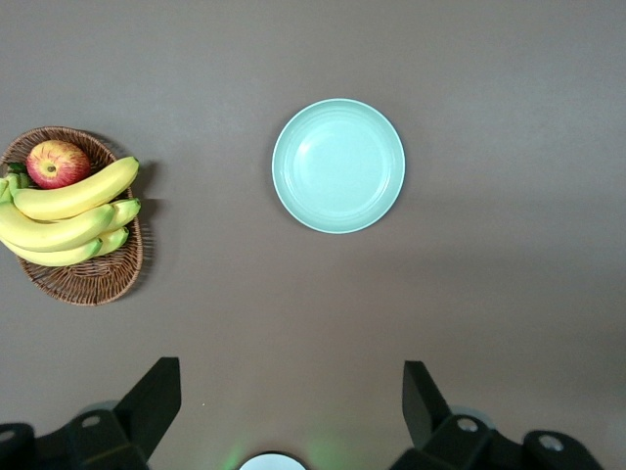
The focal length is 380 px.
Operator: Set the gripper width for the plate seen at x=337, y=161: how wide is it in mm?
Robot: 198 mm
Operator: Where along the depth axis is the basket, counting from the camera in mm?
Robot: 625 mm
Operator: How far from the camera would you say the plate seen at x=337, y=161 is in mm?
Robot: 588 mm
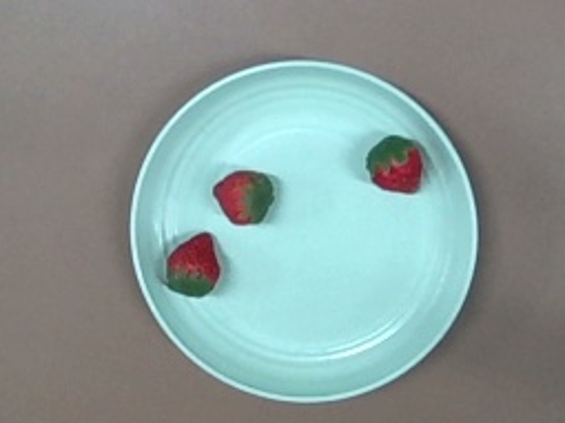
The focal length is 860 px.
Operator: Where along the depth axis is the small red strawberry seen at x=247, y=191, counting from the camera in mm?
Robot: 484 mm
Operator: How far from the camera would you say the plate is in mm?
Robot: 515 mm
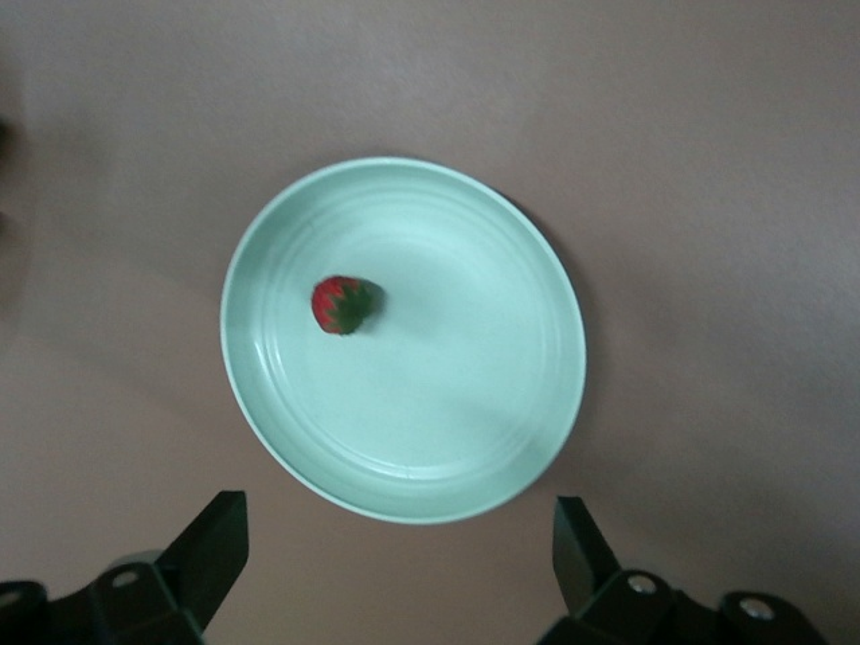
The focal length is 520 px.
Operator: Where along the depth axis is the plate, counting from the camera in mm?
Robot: 302 mm
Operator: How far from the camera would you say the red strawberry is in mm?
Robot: 266 mm
